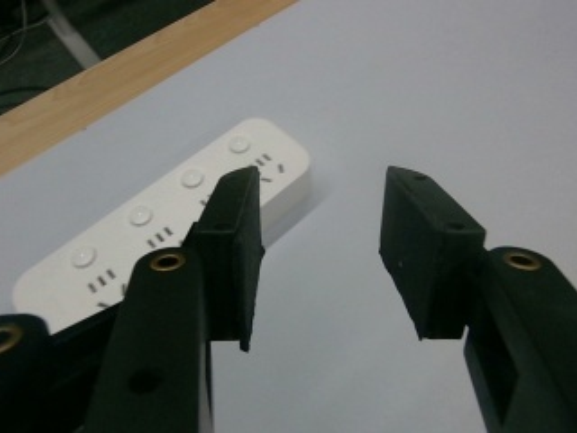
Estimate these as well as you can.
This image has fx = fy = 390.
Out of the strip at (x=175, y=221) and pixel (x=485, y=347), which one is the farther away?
The strip at (x=175, y=221).

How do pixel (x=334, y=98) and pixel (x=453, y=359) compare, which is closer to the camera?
Pixel (x=453, y=359).

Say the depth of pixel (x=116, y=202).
Approximately 30.2 cm.

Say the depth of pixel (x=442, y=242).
Approximately 7.8 cm.

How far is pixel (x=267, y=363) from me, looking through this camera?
Approximately 23.3 cm.

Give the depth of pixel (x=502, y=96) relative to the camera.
Approximately 33.7 cm.

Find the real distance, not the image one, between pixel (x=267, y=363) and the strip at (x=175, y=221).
Approximately 10.6 cm.

